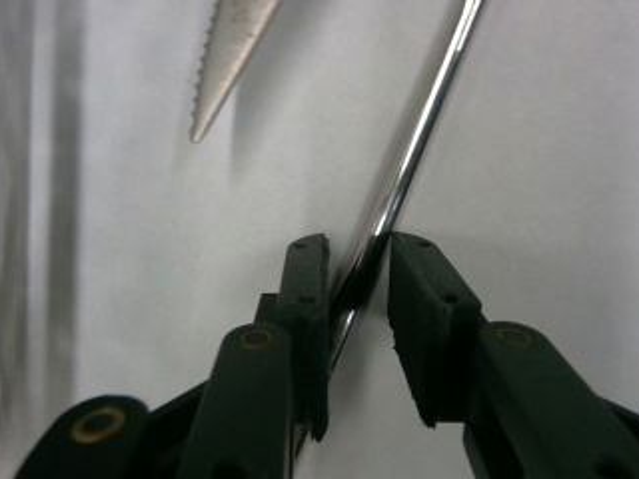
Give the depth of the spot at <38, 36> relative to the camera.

Around 11.0cm.

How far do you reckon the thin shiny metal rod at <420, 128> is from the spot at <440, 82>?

Around 1.2cm.

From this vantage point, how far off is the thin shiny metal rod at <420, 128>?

Around 10.7cm.

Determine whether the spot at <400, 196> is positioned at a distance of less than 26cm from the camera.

Yep.

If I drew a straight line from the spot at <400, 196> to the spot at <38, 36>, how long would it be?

Around 10.0cm.

